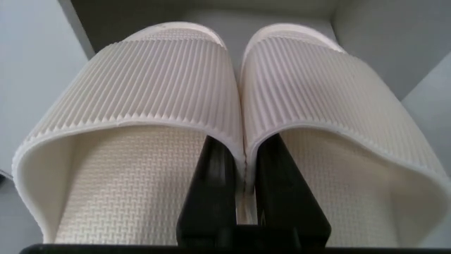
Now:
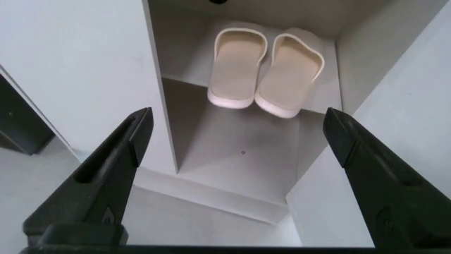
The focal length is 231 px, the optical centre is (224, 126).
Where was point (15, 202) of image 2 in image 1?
out of view
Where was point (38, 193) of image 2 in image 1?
out of view
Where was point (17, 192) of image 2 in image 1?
out of view
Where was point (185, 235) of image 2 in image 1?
out of view
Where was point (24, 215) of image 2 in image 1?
out of view
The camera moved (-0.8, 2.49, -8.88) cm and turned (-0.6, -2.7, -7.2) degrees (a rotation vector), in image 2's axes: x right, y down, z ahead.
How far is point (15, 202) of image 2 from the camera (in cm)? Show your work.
Same point in image 1: out of view, so can't triangulate
Depth by eye ≈ 59.6 cm
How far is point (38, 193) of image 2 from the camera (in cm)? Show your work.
Same point in image 1: out of view, so can't triangulate
Depth by eye ≈ 61.1 cm
